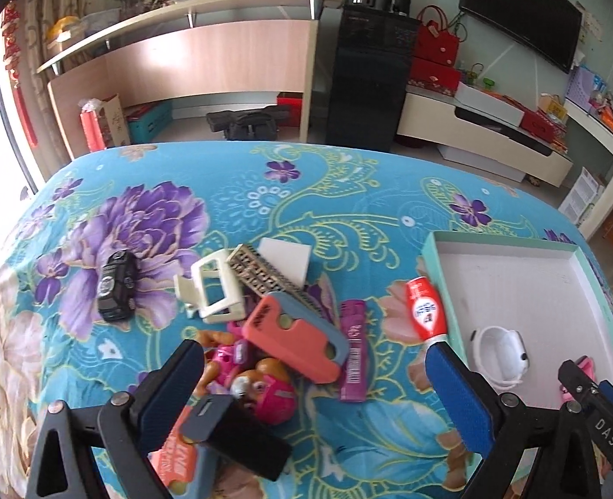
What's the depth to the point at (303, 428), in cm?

14.7 cm.

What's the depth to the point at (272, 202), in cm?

28.0 cm.

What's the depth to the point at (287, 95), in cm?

125.5 cm.

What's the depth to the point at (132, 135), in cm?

115.0 cm.

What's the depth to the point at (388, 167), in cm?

33.9 cm.

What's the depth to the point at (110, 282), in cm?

17.8 cm.

